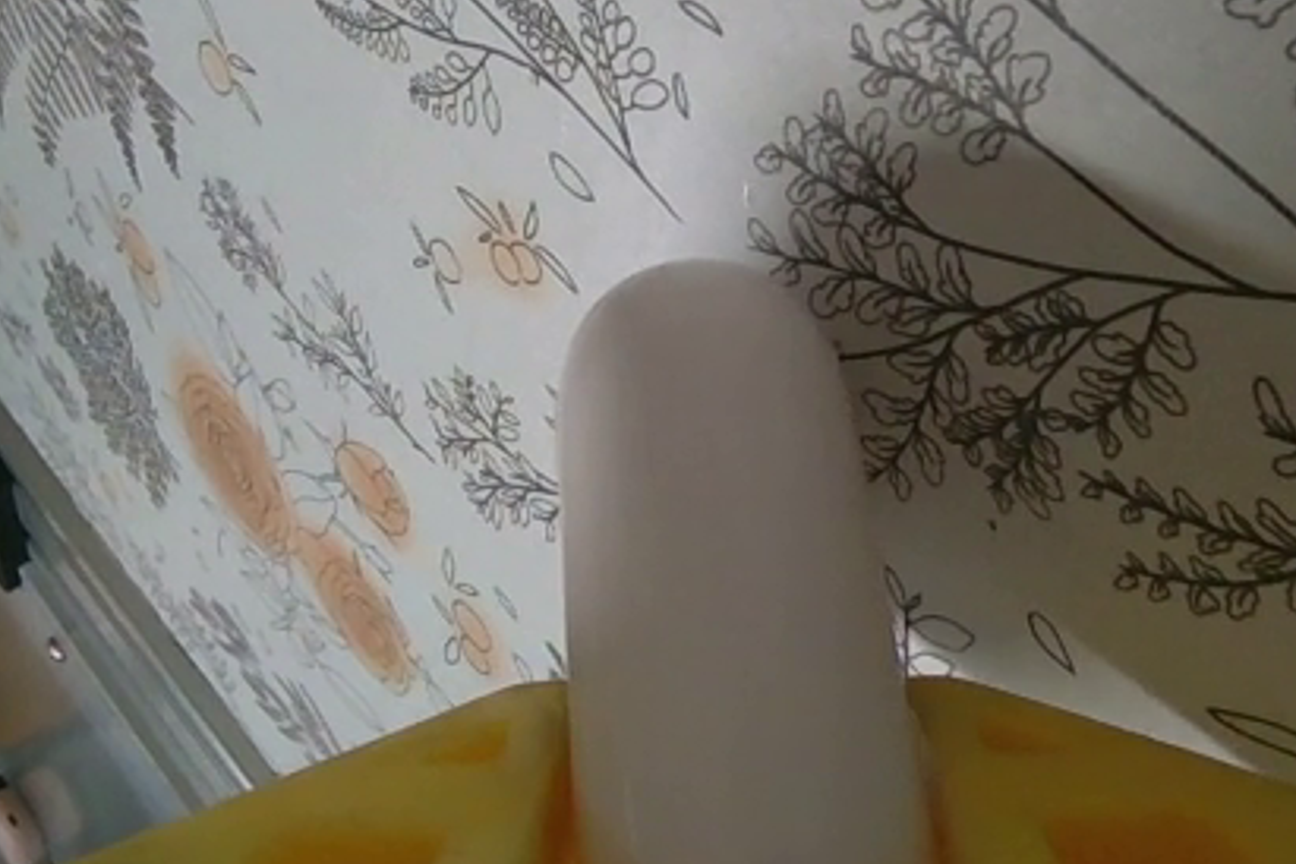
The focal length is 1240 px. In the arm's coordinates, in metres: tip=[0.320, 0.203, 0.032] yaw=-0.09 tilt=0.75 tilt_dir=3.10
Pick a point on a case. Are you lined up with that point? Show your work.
Case: at (736, 616)
Going straight down, the gripper lands at: (918, 580)
Offset right in the picture ≈ 0.007 m (measured in the arm's xy plane; from this camera angle, the point appears left of the landing spot)
Offset up in the picture ≈ 0.021 m (measured in the arm's xy plane; from this camera angle, the point appears below the landing spot)
Picture right, in the arm's axes = (cos(yaw), sin(yaw)) = (cos(-0.09), sin(-0.09)) = (0.996, -0.090)
Picture up, in the arm's axes = (-sin(yaw), cos(yaw)) = (0.090, 0.996)
Move = offset right * picture right + offset up * picture up = 0.007 * (0.996, -0.090) + 0.021 * (0.090, 0.996) = (0.009, 0.020) m
Goal = tip + move = (0.320, 0.203) + (0.009, 0.020) = (0.329, 0.223) m
Distance to move = sqrt(0.009^2 + 0.020^2) = 0.022 m
Lined up (within 0.02 m)? 0.022 >= 0.02, so no
